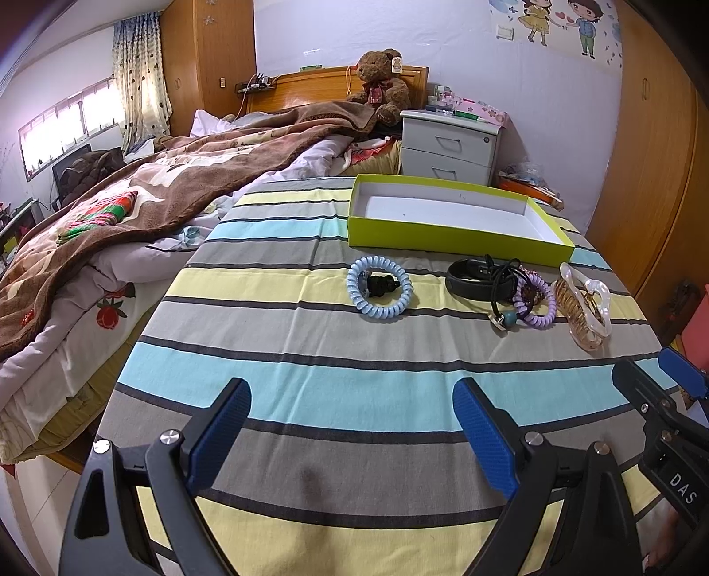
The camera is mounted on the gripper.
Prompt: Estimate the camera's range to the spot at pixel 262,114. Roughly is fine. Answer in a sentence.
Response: The range from the camera to the spot at pixel 262,114 is 151 cm.

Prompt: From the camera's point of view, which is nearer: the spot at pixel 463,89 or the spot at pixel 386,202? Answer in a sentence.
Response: Checking the spot at pixel 463,89 against the spot at pixel 386,202, the one with less depth is the spot at pixel 386,202.

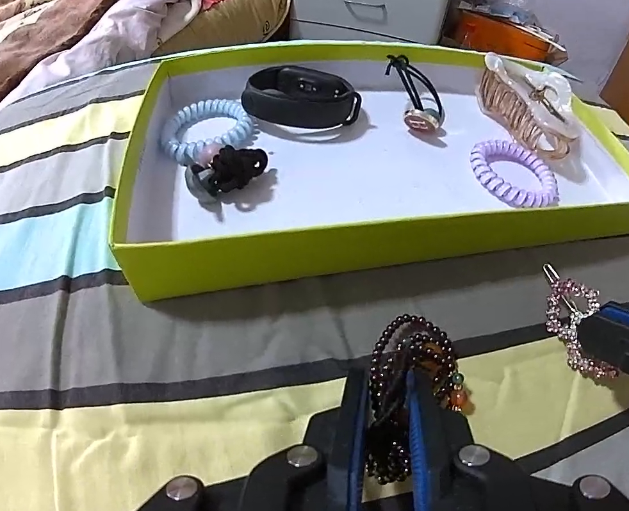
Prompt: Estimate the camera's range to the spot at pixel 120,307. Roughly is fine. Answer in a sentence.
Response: The range from the camera to the spot at pixel 120,307 is 15 cm.

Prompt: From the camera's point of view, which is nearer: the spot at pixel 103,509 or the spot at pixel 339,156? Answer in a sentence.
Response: Checking the spot at pixel 103,509 against the spot at pixel 339,156, the one with less depth is the spot at pixel 103,509.

